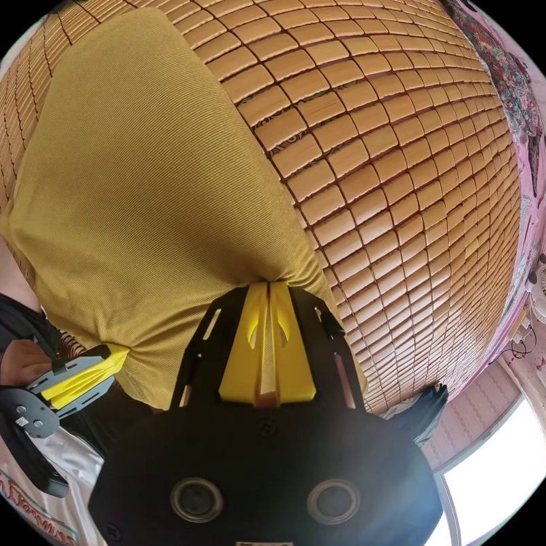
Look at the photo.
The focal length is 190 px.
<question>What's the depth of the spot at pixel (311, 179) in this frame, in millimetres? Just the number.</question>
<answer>145</answer>
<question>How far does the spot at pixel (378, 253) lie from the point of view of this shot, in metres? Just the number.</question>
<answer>0.182</answer>
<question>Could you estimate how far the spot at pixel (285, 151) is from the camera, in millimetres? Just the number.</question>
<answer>132</answer>
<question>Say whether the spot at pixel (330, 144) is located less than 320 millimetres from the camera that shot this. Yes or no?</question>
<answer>Yes</answer>
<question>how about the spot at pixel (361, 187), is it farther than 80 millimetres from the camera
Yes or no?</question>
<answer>Yes</answer>
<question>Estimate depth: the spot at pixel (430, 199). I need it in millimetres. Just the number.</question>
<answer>158</answer>
